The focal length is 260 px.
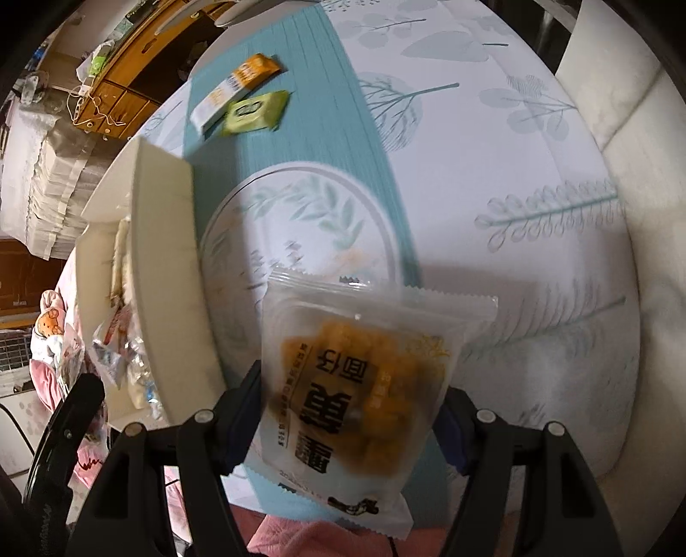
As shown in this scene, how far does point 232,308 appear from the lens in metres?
0.236

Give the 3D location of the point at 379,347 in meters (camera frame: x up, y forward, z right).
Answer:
(-0.021, 0.102, 0.014)

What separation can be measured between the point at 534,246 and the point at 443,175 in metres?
0.086

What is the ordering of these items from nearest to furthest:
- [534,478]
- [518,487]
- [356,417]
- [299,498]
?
[534,478] → [356,417] → [518,487] → [299,498]

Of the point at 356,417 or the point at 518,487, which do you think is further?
the point at 518,487

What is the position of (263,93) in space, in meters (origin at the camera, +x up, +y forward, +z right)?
(0.223, 0.216, -0.089)

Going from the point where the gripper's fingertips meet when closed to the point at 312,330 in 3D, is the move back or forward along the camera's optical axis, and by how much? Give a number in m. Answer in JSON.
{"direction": "back", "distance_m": 0.023}

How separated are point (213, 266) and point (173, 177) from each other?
0.363ft

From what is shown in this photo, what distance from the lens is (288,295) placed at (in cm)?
11.4

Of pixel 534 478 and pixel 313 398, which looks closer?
pixel 534 478

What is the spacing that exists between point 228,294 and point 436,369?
0.209 meters

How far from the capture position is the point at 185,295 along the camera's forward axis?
0.708ft

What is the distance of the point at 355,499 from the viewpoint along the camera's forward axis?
3.41 inches

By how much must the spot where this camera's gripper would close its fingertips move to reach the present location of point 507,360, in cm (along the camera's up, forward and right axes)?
(-1.3, 3.6, 12.0)

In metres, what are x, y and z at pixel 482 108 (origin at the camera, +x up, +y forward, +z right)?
(0.156, 0.155, 0.115)

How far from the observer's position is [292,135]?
0.207 m

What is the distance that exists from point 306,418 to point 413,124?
21.5 centimetres

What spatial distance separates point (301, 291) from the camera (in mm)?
114

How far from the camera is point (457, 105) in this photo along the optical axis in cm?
16.1

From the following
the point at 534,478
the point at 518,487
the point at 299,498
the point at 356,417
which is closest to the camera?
the point at 534,478

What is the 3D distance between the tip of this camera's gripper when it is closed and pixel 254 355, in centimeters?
13.4

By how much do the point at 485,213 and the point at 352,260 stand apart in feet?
0.350

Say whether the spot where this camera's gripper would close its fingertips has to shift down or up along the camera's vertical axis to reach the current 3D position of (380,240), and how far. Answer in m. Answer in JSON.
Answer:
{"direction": "up", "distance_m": 0.077}

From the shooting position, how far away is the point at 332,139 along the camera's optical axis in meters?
0.196

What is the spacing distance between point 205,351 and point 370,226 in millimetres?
190

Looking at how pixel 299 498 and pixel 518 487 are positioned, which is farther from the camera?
pixel 299 498

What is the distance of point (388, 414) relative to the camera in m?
0.091
